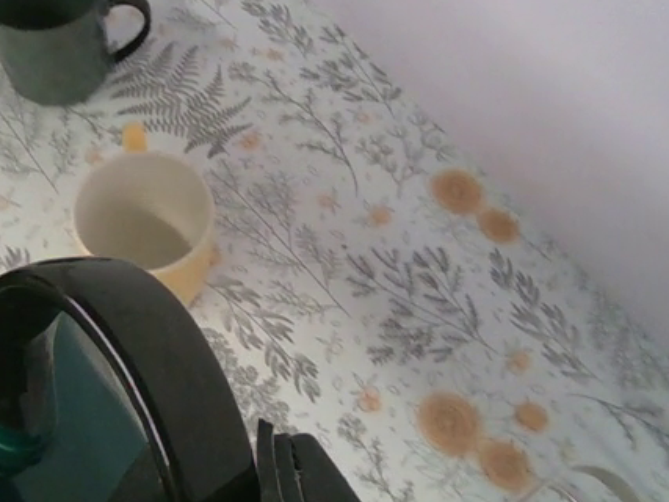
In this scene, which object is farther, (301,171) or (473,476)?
(301,171)

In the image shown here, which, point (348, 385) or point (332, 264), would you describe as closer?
point (348, 385)

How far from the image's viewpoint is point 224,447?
77mm

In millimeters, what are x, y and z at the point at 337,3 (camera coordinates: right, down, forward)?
(1, -216, 591)

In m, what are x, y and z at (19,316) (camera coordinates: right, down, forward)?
(-0.044, 0.009, 0.088)

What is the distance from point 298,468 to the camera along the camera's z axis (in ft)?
0.252

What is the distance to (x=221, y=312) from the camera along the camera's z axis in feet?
1.494

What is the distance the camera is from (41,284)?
3.11 inches

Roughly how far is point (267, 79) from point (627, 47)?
0.270 meters

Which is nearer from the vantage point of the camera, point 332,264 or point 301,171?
point 332,264

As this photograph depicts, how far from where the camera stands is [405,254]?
0.504 meters

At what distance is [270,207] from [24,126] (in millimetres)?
206

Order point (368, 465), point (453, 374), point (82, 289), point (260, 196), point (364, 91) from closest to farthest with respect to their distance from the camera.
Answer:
point (82, 289)
point (368, 465)
point (453, 374)
point (260, 196)
point (364, 91)

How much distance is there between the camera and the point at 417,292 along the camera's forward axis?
1.614 ft

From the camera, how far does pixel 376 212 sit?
518 mm

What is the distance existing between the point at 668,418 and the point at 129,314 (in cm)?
48.1

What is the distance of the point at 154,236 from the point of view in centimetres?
42.6

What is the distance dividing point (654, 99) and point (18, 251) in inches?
16.28

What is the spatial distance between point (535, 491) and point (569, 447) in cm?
3.9

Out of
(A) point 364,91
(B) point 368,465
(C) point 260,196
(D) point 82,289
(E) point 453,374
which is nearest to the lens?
(D) point 82,289

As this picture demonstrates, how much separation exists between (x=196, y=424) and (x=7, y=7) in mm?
500

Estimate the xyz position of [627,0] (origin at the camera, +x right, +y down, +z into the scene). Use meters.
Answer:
(0.158, -0.138, 0.396)

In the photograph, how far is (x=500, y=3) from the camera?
462mm
